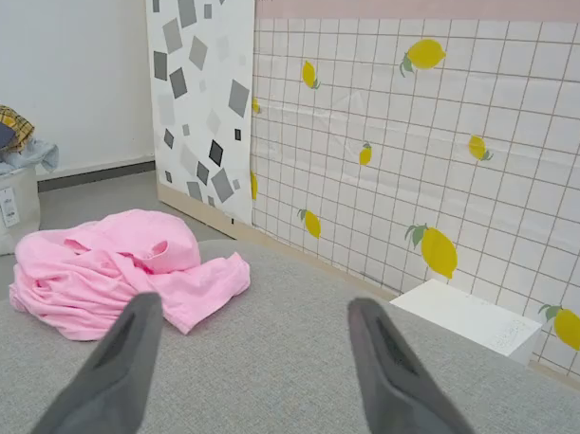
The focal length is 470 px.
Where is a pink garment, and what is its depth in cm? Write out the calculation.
Location: (87, 265)
Edge pixels: (14, 282), (247, 265)
Apparent size = √((247 - 14)² + (282 - 265)²) = 234 px
Real size ≈ 21.8 cm
Distance from the camera = focal length × real size / apparent size = 470 × 21.8 / 234 = 43.8 cm
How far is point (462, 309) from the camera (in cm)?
85.7
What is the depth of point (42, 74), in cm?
171.2
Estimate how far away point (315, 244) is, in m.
1.191
